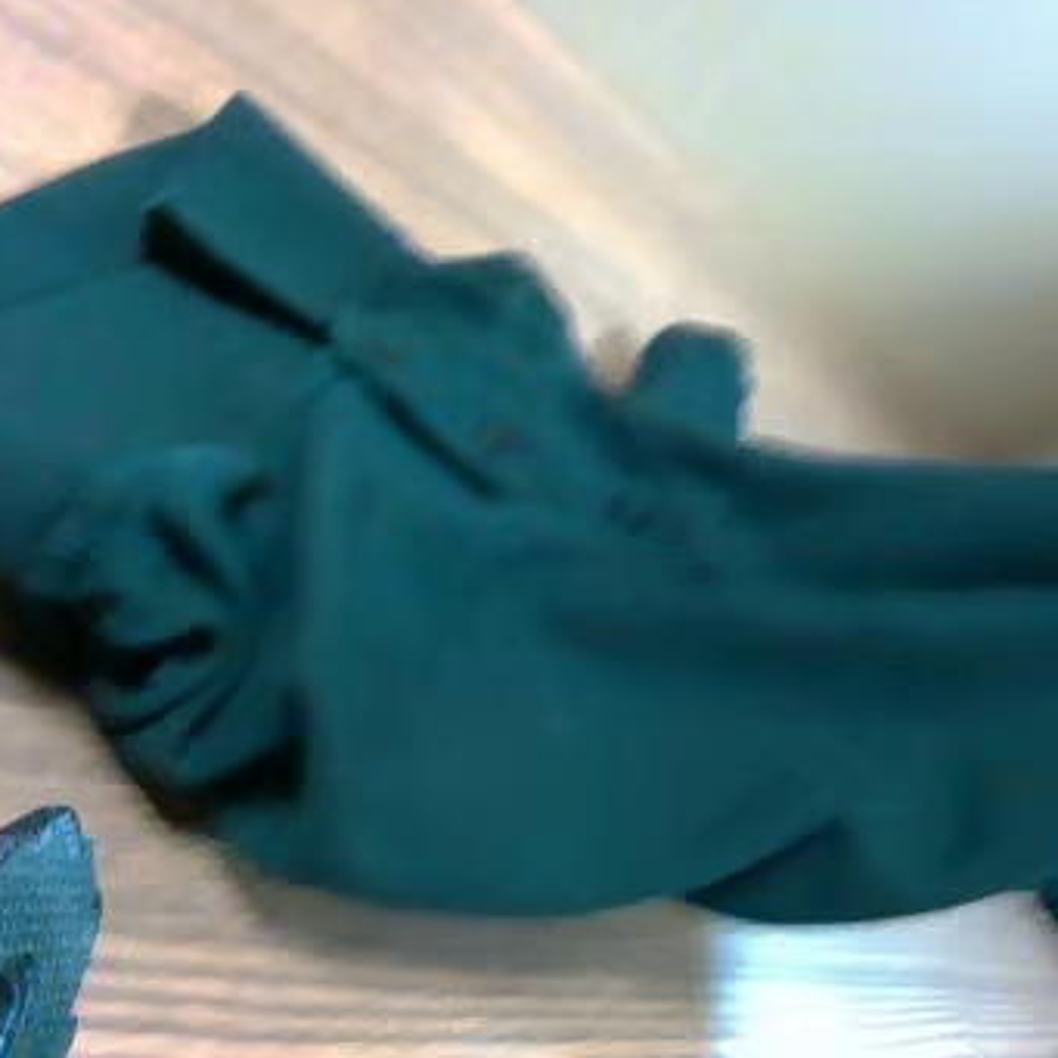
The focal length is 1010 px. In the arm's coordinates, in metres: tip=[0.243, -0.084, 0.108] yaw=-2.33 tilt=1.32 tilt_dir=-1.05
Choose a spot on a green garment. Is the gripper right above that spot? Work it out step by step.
Green garment: at (873, 681)
Going straight down, the gripper lands: below the image
Error right in the image ≈ 0.154 m
Error up in the image ≈ 0.106 m
Image right, in the arm's axes = (cos(yaw), sin(yaw)) = (cos(-2.33), sin(-2.33)) = (-0.688, -0.725)
Image up, in the arm's axes = (-sin(yaw), cos(yaw)) = (0.725, -0.688)
Move = error right × image right + error up × image up = 0.154 × (-0.688, -0.725) + 0.106 × (0.725, -0.688) = (-0.029, -0.185) m
New position = tip + move = (0.243, -0.084) + (-0.029, -0.185) = (0.214, -0.269) m
Length of the move = √((-0.029)² + (-0.185)²) = 0.187 m
Lined up (within 0.02 m)? 0.187 ≥ 0.02, so no
